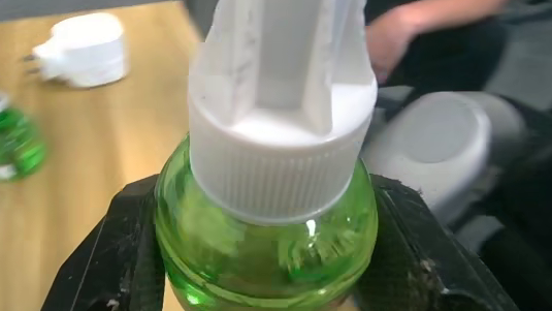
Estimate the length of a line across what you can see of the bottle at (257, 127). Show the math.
Real size: about 2.5 cm
Endpoints: (190, 127), (367, 127)
Size in the image = 367 - 190 = 177 px
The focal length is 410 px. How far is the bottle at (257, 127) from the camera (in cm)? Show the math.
Distance = focal length * real size / size in the image = 410 * 2.5 / 177 = 5.8 cm
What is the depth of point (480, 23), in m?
0.825
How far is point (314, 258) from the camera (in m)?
0.063
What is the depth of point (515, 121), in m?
0.279
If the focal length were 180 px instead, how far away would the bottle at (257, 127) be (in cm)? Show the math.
Distance = focal length * real size / size in the image = 180 * 2.5 / 177 = 2.5 cm
